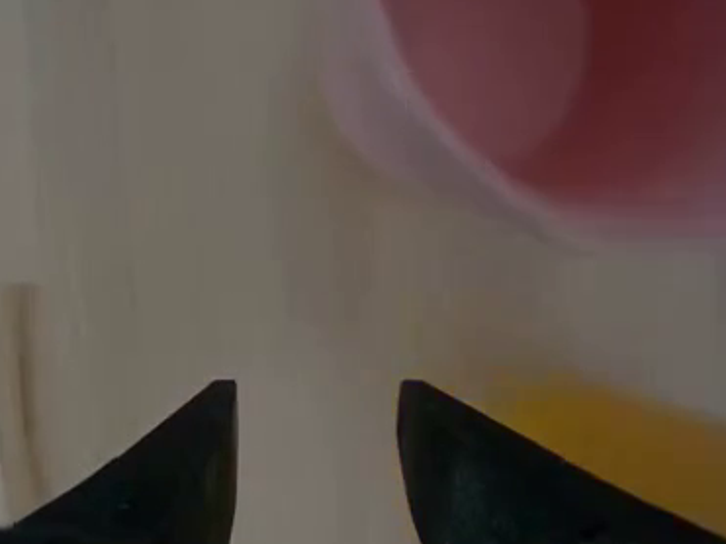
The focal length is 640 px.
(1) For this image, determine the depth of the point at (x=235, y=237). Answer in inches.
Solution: about 12.5 inches
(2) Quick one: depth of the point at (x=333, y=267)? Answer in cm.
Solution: about 32.9 centimeters
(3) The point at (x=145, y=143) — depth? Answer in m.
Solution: about 0.304 meters
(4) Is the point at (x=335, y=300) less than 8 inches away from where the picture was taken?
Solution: no
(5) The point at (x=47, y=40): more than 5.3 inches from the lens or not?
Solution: yes
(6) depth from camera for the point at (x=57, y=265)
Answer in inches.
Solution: about 11.9 inches
